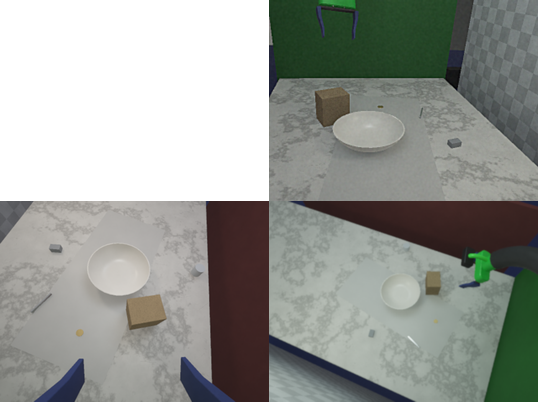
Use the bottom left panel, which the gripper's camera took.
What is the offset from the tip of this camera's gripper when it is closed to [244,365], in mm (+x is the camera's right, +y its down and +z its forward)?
(404, 171, 328)

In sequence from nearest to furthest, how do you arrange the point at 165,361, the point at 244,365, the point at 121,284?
1. the point at 165,361
2. the point at 121,284
3. the point at 244,365

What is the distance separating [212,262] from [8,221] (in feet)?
3.467

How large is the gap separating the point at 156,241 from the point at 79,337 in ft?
1.427

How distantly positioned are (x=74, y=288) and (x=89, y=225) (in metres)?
0.275

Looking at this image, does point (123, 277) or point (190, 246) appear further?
point (190, 246)

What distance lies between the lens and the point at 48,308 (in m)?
0.350

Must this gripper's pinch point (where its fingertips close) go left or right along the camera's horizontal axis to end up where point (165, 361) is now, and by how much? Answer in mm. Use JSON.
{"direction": "right", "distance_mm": 87}

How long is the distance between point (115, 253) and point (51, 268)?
0.705 feet

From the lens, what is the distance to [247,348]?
0.445 meters

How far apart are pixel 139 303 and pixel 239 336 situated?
0.477m

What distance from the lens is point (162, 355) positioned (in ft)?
1.100

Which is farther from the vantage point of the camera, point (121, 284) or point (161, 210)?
point (161, 210)

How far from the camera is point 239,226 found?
0.612 meters

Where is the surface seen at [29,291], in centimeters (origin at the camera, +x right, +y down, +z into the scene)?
(-31.3, -2.9, 36.2)

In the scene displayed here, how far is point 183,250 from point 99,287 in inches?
14.17

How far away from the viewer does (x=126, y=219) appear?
1.655 feet

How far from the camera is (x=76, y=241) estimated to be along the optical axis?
442 millimetres

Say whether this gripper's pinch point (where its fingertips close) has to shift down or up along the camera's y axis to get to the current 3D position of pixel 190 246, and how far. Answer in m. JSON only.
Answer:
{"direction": "up", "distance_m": 0.286}

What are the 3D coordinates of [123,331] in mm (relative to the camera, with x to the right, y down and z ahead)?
(-31, 86, 347)

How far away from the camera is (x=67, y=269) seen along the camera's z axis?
0.398 m

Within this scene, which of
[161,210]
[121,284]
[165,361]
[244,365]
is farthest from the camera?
[161,210]

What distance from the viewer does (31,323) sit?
1.085ft

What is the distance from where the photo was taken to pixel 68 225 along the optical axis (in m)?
0.465

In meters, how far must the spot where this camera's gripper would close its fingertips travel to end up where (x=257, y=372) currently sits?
0.524

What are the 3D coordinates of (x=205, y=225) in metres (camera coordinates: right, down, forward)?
(0.315, -0.338, 0.539)
